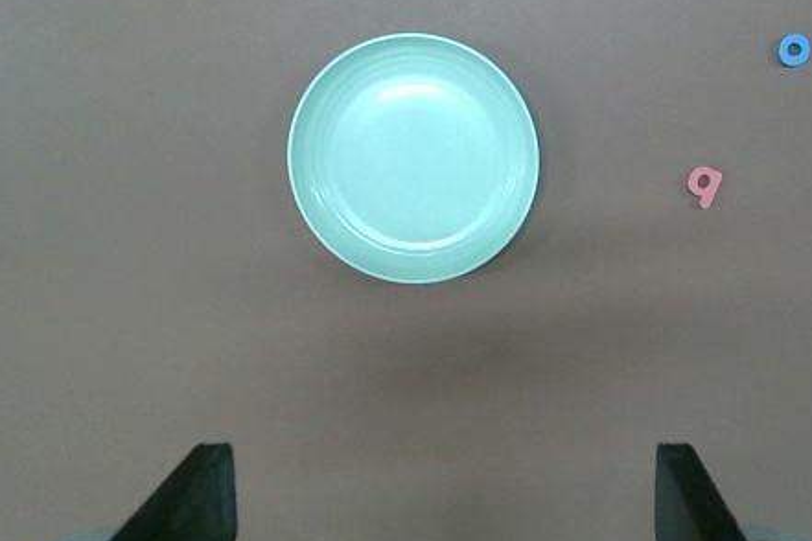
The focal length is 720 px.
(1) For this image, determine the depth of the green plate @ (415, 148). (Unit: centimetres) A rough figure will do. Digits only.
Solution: 58
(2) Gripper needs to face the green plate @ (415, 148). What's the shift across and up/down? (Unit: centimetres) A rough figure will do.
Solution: 5 to the left, 6 up
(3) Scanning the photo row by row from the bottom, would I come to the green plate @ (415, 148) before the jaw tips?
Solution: no
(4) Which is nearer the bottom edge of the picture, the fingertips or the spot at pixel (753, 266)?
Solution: the fingertips
